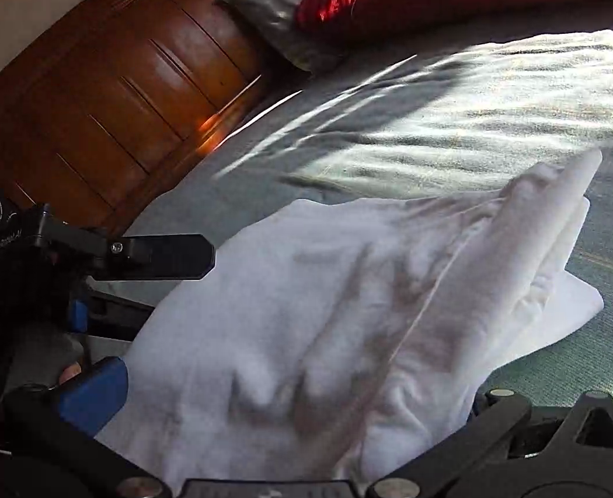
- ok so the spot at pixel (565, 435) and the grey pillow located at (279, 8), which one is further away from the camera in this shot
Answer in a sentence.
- The grey pillow located at (279, 8) lies farther out.
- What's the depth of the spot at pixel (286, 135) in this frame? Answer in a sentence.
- The spot at pixel (286, 135) sits about 728 mm away.
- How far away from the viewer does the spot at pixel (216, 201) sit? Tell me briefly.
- Roughly 691 mm.
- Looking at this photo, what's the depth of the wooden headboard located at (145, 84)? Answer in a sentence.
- That's 980 mm.
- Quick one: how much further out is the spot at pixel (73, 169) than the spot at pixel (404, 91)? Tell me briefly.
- Estimated 357 mm.
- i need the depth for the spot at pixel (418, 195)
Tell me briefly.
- Roughly 367 mm.
